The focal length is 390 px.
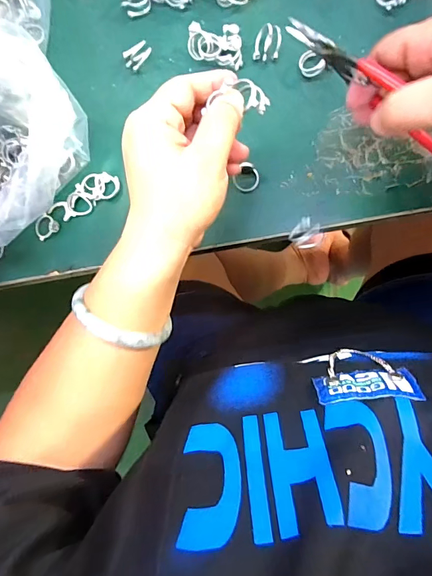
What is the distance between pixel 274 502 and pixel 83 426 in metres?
0.141

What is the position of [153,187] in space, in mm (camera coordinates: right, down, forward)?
(-35, -57, 220)

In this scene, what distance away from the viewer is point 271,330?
0.440 metres

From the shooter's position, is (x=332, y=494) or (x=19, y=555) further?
(x=19, y=555)

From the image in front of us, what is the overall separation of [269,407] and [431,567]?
0.090 meters

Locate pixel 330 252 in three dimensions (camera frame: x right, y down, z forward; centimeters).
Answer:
(26.2, -8.1, 88.6)

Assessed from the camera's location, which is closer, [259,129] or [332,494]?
[332,494]

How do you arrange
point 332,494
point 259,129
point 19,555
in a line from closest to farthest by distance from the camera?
point 332,494 → point 19,555 → point 259,129

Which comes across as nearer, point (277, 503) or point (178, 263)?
point (277, 503)

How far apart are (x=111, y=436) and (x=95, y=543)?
0.084 m

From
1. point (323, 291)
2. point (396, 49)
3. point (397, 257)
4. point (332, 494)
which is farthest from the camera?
point (323, 291)

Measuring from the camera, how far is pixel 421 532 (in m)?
0.158

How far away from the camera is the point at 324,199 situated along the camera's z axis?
1.043 feet

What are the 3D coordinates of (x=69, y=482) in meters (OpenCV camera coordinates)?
(-0.087, 0.115, 0.233)

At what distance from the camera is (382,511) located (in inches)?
6.40

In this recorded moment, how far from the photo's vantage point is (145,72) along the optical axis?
362 mm

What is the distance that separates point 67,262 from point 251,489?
0.843 feet

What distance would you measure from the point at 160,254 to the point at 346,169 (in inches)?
7.14

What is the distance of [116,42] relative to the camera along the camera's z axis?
0.372 meters

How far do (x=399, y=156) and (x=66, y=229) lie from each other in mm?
290

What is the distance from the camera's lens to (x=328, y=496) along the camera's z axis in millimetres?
158

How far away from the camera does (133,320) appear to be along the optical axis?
0.788ft

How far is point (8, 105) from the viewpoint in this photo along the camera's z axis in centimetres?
33.8
